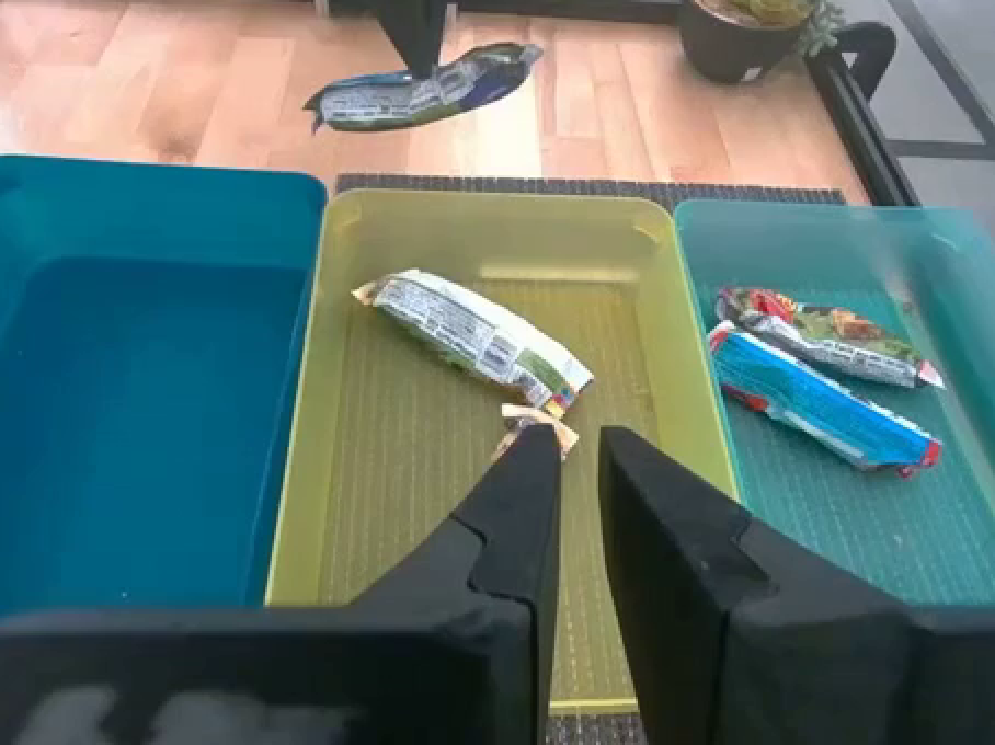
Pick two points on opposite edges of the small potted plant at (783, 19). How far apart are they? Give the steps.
Physical span ≈ 12.7 cm
Opposite edges: (680, 19), (842, 19)
Span in pixels = 842 - 680 = 162 px
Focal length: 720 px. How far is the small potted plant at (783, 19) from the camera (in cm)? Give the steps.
Depth = focal length · physical span / span in pixels = 720 · 12.7 / 162 = 56.4 cm
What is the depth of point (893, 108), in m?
2.068
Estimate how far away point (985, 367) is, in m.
0.406
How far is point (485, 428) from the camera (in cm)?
38.4
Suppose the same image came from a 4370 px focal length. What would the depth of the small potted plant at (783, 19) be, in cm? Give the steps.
Depth = focal length · physical span / span in pixels = 4370 · 12.7 / 162 = 342.6 cm
